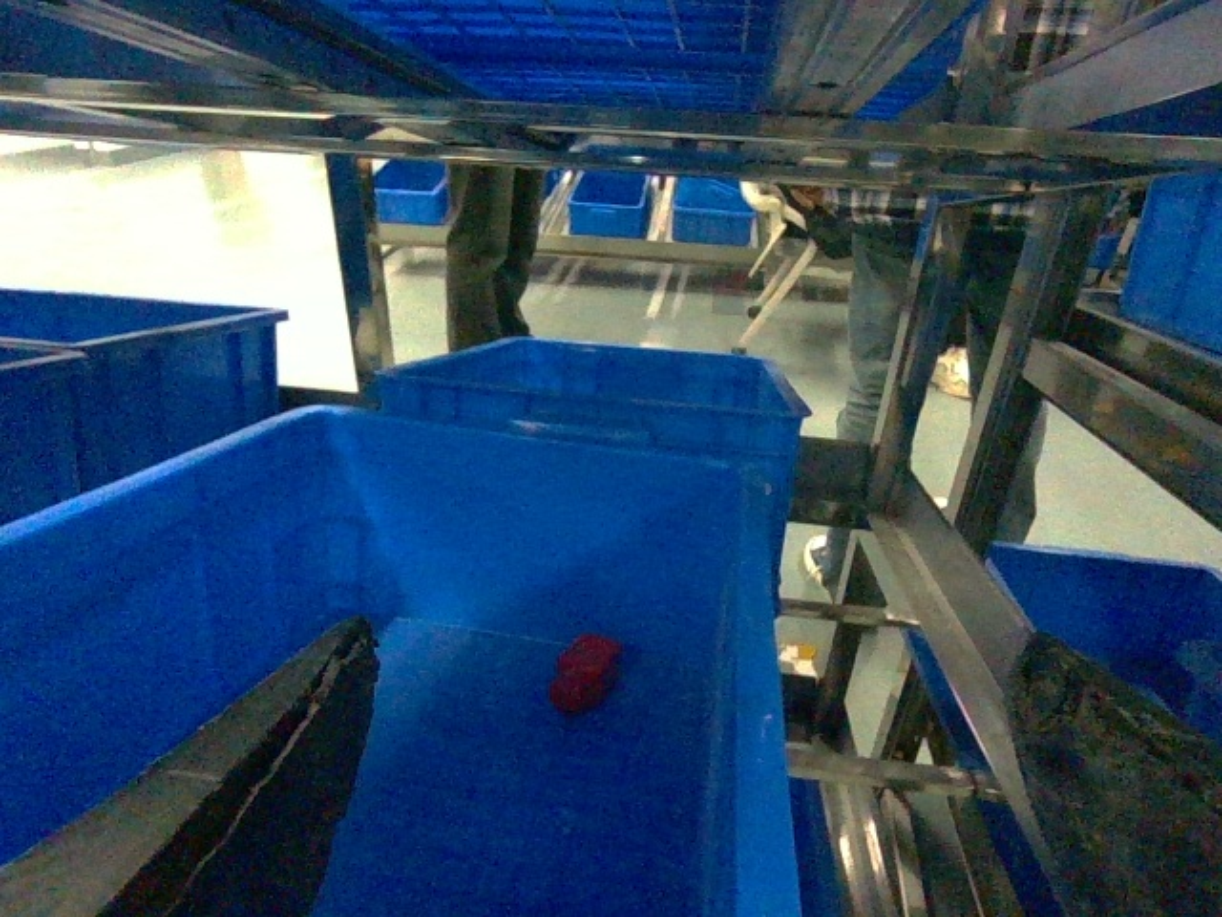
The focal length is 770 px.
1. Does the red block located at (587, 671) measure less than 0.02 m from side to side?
no
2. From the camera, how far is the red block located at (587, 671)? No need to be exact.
That's 50 cm.
